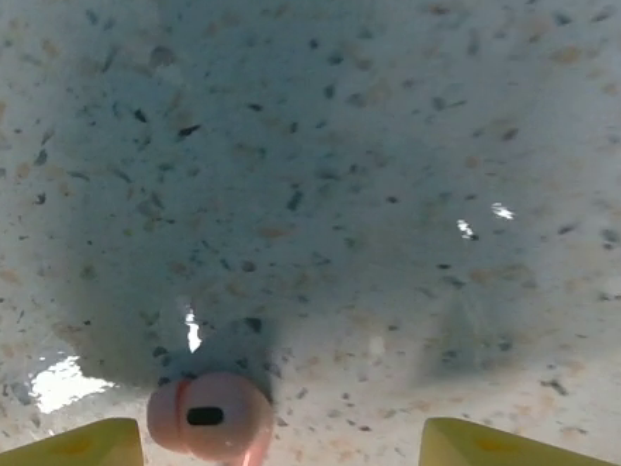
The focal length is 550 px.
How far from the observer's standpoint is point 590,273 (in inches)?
3.96

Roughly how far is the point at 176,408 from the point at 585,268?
0.076m

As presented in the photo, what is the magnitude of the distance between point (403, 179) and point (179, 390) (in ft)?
0.174

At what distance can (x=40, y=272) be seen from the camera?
0.299 feet

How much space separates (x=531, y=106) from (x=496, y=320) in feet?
0.125

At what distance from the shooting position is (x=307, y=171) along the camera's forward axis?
0.089m

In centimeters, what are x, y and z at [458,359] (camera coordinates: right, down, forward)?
(2.8, 2.4, 10.5)

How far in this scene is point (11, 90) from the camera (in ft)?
0.264

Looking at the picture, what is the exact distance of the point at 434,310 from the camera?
10.0 centimetres

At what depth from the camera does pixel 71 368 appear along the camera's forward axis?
0.322ft

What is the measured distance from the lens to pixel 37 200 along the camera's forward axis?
8.7 cm

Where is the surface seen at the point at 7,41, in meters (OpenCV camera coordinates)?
(-0.044, -0.028, 0.078)

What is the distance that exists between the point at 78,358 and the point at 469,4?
0.288 ft

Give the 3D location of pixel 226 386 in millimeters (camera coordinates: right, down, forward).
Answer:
(-14, 26, 93)

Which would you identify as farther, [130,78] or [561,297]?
[561,297]

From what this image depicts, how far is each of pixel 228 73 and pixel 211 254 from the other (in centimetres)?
3.0

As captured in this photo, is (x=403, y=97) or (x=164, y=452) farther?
(x=164, y=452)

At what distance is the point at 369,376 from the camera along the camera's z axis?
0.104 m

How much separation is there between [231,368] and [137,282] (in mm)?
24

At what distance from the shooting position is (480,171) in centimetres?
9.2
